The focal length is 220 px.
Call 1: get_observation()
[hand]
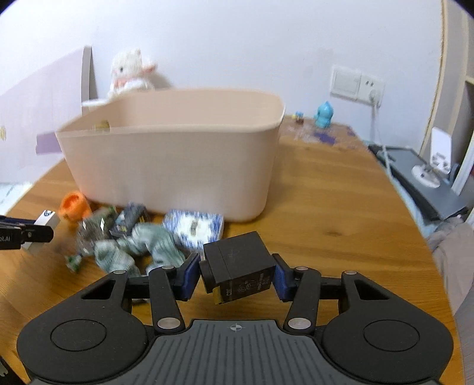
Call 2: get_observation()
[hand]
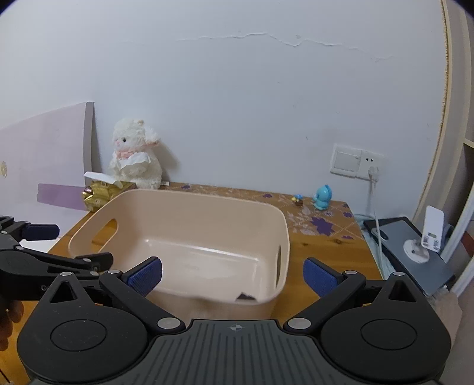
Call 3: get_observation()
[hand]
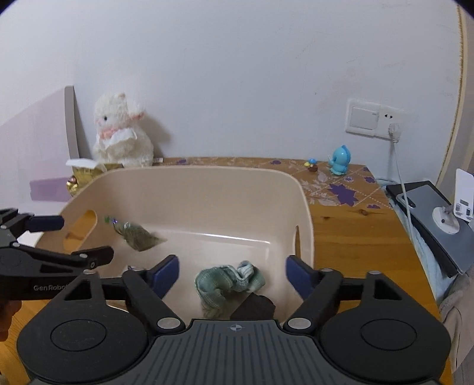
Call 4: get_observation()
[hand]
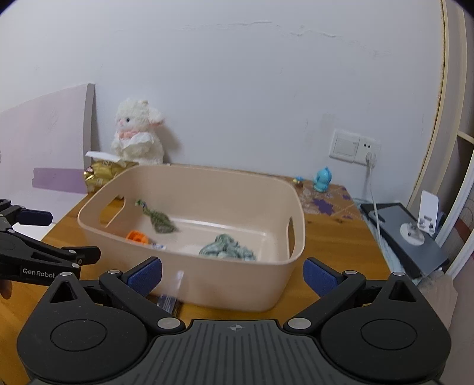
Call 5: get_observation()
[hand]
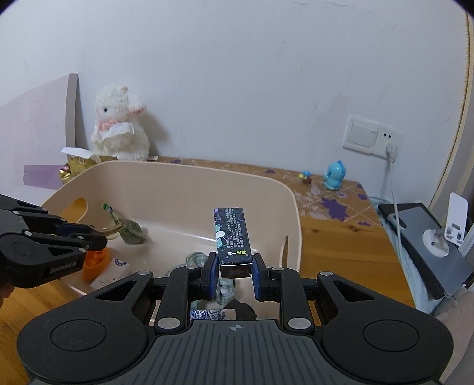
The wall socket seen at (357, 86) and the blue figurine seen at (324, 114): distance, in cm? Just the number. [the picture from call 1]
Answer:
16.0
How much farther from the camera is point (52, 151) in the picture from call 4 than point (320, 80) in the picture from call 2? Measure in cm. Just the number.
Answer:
10.9
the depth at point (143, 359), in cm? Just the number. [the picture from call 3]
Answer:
4.1
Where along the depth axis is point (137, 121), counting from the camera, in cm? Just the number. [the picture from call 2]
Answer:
52.7
